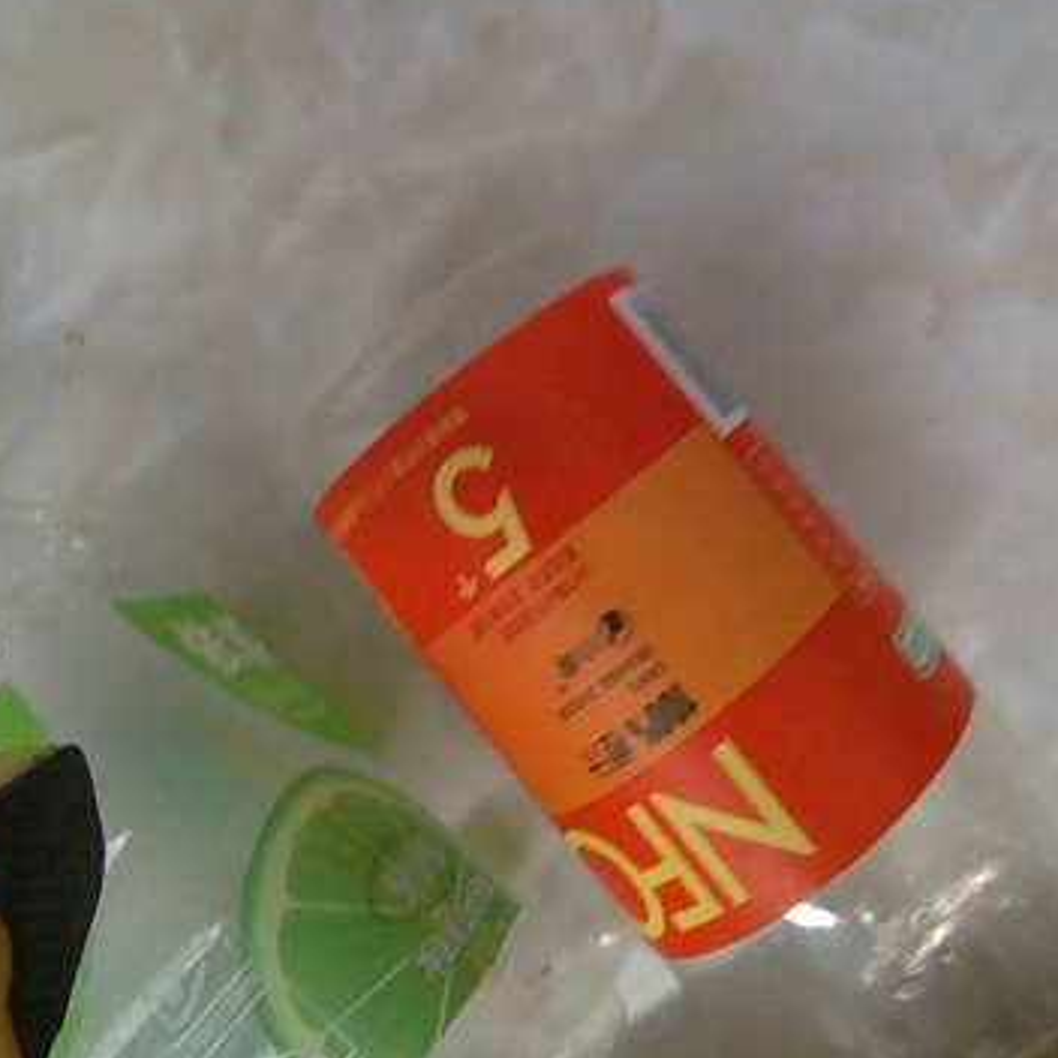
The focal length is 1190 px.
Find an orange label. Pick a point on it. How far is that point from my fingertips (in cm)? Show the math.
Where the fingertips would meet: pixel (597, 805), depth ≈ 9.3 cm
Orange label: pixel (665, 632), depth ≈ 14.1 cm
Forward = object depth - fingertip depth = 14.1 - 9.3 = 4.8 cm
Right of the fingertips ≈ 0.8 cm
Down from the fingertips ≈ -0.3 cm
Straight-line distance = √(forward² + right² + down²) = √(4.8² + 0.8² + (-0.3)²) = 4.9 cm
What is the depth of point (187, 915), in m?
0.146
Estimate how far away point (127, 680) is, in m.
0.155
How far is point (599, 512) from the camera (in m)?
0.143
